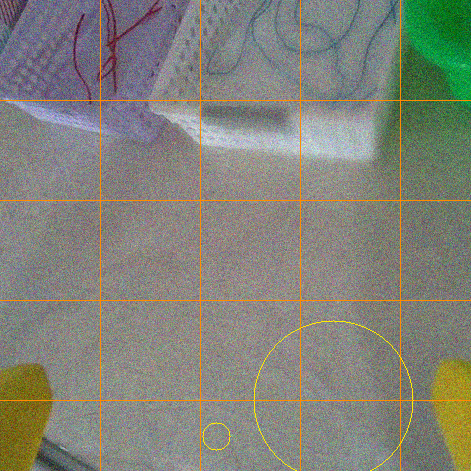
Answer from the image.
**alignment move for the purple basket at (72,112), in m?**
left 0.179, then up 0.009

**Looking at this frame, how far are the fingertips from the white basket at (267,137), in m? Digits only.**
0.285

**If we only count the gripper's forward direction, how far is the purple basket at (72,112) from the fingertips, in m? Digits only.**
0.368

